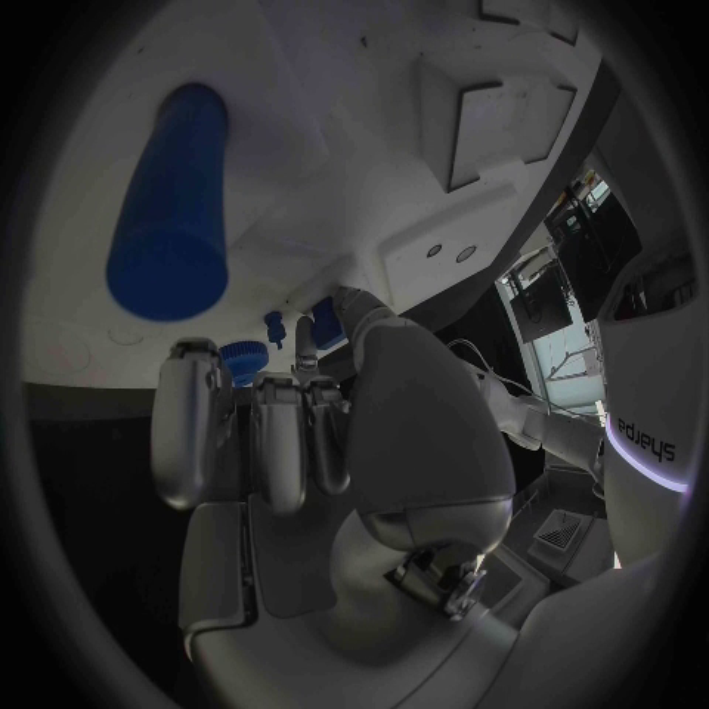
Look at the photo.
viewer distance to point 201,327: 109 millimeters.
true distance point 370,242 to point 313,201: 50 millimeters.
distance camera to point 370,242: 117 millimeters.
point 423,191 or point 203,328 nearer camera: Point 423,191.
